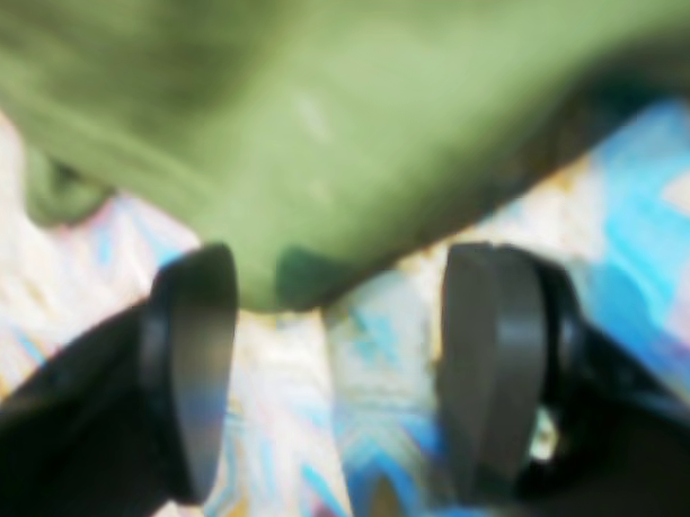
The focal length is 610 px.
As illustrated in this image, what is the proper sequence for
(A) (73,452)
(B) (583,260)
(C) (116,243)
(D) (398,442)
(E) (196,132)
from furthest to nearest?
(C) (116,243) → (E) (196,132) → (D) (398,442) → (B) (583,260) → (A) (73,452)

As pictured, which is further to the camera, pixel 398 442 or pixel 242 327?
pixel 242 327

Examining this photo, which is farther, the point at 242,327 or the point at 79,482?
the point at 242,327

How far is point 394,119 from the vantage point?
4.60 inches

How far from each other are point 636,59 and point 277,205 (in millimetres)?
80

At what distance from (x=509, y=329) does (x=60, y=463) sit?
5.8cm

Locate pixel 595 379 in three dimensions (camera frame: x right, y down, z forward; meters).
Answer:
(0.034, 0.016, 0.080)

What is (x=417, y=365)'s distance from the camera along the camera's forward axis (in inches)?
4.91

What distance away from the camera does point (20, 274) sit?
0.749 feet

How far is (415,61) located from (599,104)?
0.106ft

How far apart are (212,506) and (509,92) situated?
13.8cm

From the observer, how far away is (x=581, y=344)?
81 millimetres

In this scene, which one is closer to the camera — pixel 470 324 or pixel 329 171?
pixel 470 324

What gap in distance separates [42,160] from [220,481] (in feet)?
0.361

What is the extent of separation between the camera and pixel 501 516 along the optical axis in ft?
0.378

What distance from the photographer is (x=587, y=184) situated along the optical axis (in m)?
0.102

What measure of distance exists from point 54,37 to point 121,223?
52 millimetres

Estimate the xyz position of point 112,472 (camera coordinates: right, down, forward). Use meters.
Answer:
(-0.032, 0.029, 0.082)

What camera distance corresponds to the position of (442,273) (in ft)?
0.392

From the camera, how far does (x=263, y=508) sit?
0.519 ft

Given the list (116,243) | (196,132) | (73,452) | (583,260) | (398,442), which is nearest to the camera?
(73,452)

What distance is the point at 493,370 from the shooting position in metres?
0.080

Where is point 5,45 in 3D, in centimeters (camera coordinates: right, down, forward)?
(-8.8, -5.5, 16.6)
